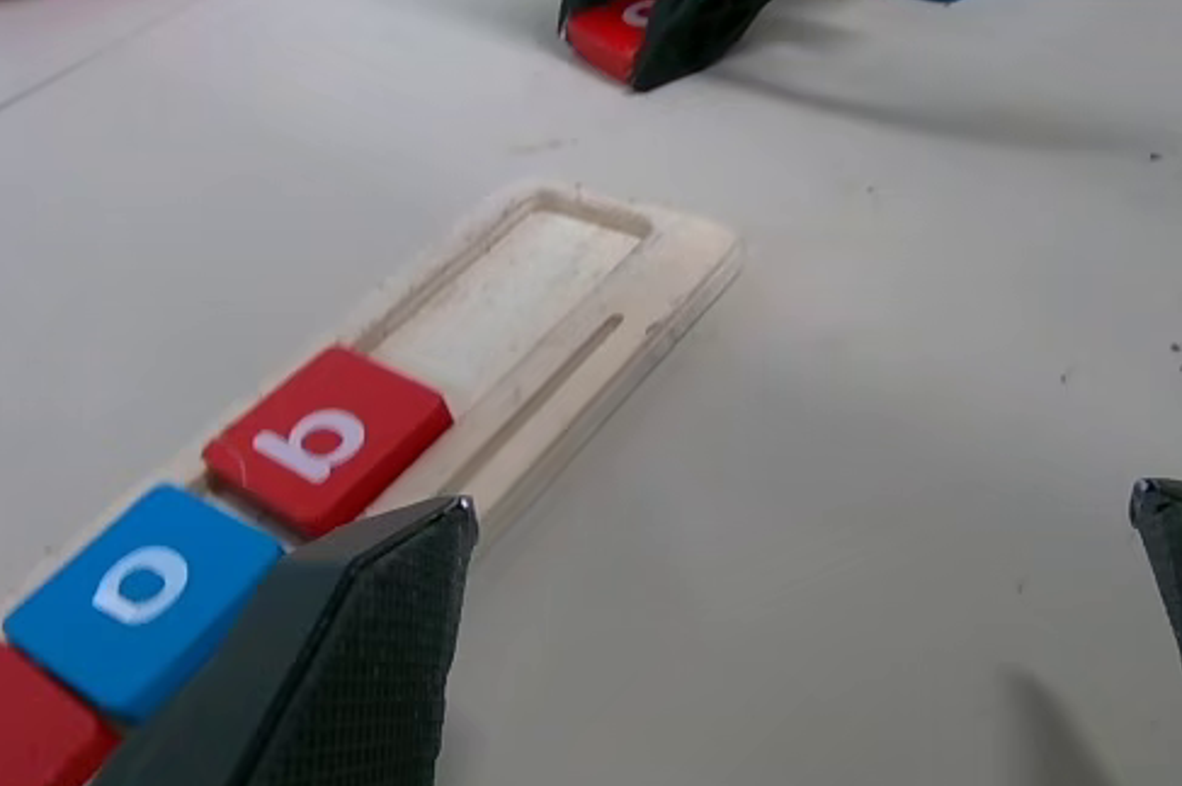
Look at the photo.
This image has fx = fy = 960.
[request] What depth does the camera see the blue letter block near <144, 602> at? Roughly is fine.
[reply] About 14 cm
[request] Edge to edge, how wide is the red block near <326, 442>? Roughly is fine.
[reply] About 3 cm
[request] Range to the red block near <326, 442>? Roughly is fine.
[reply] About 15 cm
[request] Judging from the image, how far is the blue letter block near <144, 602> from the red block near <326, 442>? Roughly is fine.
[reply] About 3 cm
